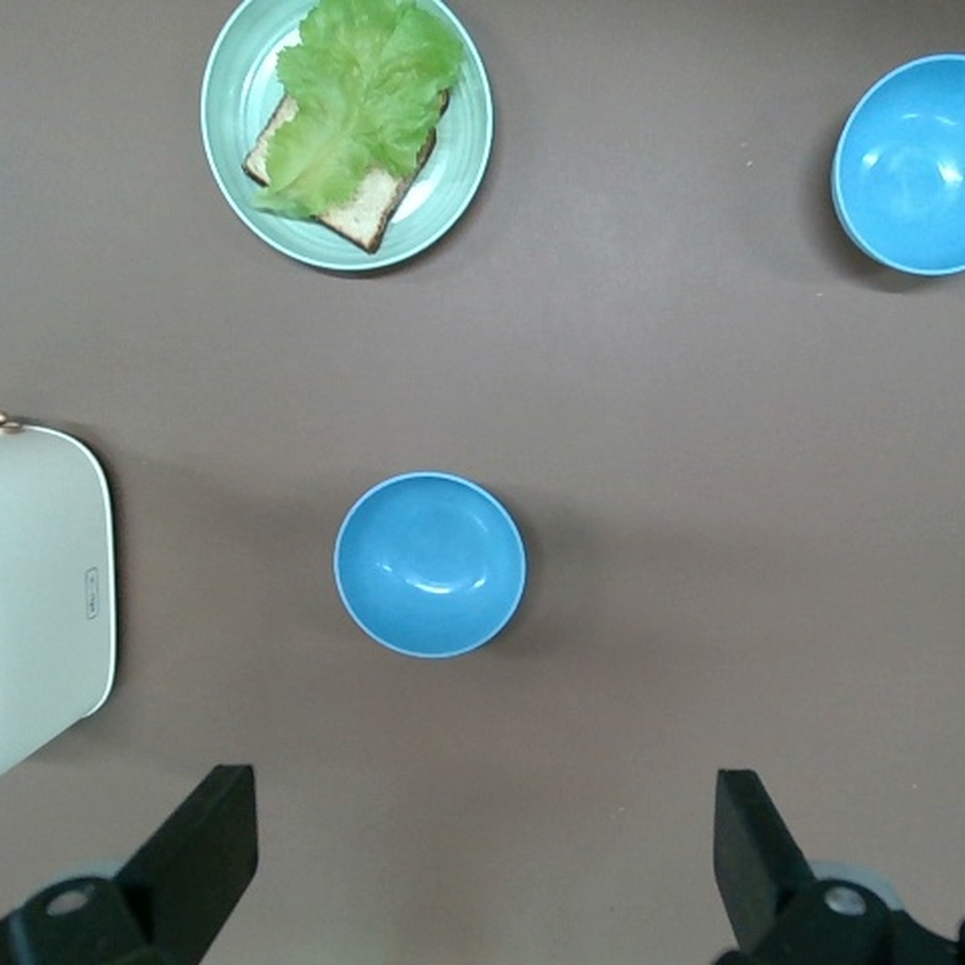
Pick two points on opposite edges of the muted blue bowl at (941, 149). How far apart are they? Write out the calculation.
Physical span ~ 13.5 cm
Edge pixels: (939, 55), (939, 274)
Apparent span = 274 - 55 = 219 px
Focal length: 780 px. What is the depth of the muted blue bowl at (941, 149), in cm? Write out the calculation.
Depth = focal length * physical span / apparent span = 780 * 13.5 / 219 = 48.1 cm
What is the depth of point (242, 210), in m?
0.538
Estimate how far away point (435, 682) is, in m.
0.617
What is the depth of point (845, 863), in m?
0.632
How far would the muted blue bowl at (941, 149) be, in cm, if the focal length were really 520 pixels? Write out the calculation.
Depth = focal length * physical span / apparent span = 520 * 13.5 / 219 = 32.1 cm
